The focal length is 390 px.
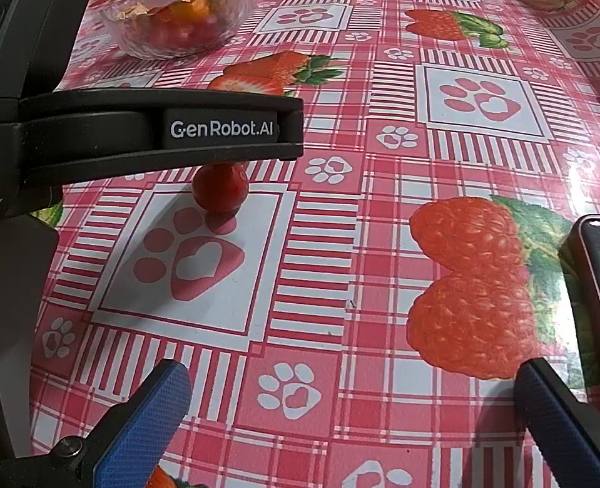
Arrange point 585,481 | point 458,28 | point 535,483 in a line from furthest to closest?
point 458,28
point 535,483
point 585,481

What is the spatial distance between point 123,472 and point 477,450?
0.312 feet

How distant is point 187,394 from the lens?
0.110 m

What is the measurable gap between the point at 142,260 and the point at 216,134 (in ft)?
0.248

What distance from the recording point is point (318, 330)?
12.3cm

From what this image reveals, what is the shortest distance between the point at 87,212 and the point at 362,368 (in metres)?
0.150

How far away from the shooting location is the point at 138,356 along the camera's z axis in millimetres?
124

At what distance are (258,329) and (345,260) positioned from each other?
40 millimetres

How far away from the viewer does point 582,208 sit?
0.457ft

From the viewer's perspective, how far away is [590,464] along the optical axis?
0.171ft

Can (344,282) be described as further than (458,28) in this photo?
No

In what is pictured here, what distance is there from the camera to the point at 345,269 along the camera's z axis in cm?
13.6

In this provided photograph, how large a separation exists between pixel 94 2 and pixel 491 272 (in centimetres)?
73.2

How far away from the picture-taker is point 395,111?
19.2 cm

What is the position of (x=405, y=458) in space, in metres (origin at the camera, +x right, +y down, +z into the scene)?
(0.029, 0.061, 0.094)

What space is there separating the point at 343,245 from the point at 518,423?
0.088 metres

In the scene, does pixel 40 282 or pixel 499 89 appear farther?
pixel 499 89

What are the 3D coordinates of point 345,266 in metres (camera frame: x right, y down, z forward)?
(0.016, 0.008, 0.137)

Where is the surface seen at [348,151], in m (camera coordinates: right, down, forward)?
(0.022, -0.043, 0.175)

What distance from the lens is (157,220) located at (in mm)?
162

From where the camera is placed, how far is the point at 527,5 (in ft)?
0.999

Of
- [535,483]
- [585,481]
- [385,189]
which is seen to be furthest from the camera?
[385,189]

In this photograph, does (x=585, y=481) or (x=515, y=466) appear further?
(x=515, y=466)
